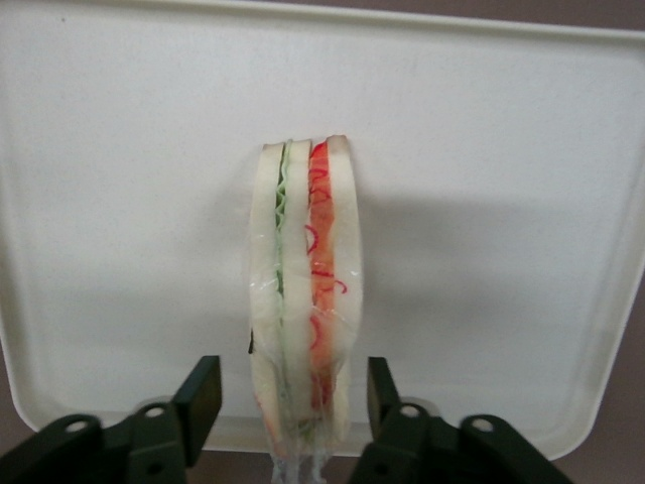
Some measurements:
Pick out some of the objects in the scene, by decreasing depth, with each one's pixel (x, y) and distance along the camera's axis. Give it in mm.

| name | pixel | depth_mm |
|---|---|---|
| white plastic tray | [499, 166] | 216 |
| wrapped sandwich | [306, 289] | 158 |

